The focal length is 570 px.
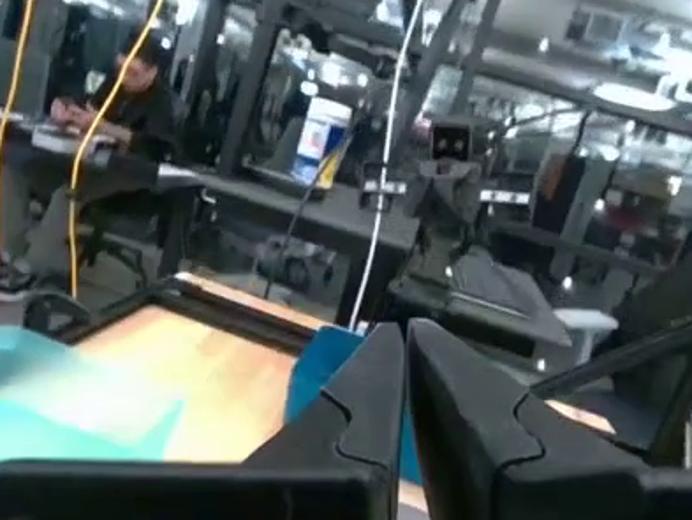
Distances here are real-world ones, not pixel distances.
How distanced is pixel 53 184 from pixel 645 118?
3309 mm

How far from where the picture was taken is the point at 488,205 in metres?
0.598

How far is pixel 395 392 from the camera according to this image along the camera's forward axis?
74mm

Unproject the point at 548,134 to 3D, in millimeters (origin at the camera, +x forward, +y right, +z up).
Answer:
(3624, 1290, 798)

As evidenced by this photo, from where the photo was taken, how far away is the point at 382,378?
0.258 ft

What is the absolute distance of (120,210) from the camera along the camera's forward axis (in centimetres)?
290.9

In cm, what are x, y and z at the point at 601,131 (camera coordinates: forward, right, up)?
(355.4, 159.7, 80.5)

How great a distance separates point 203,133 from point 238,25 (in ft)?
2.422

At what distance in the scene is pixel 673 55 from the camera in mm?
3410

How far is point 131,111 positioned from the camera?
268.1cm

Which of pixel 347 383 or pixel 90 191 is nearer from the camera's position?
pixel 347 383

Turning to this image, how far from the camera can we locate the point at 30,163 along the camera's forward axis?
7.882ft

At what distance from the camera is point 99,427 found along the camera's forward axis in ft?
1.652

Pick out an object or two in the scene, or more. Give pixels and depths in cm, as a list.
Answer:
- person [122,97]: 267.3 cm

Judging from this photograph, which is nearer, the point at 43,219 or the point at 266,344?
the point at 266,344

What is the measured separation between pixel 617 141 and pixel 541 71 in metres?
0.646

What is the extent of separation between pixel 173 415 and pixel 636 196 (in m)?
3.678

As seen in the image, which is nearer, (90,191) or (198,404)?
(198,404)
